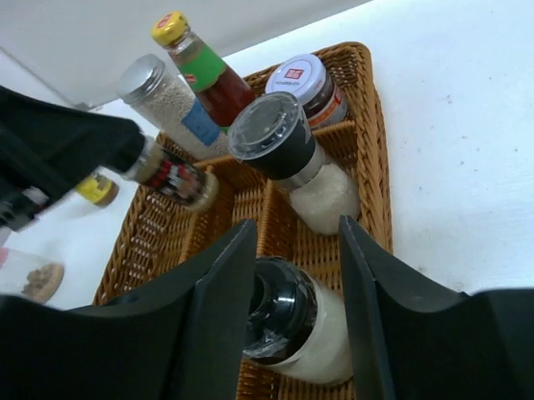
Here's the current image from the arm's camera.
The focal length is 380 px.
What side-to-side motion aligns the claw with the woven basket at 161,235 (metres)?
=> Best guess: 0.170 m left.
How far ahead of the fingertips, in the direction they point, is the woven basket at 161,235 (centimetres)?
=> Something like 15.5 cm.
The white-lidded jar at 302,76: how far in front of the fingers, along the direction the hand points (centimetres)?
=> That'd be 21.4 cm.
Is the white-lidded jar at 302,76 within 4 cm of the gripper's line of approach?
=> No
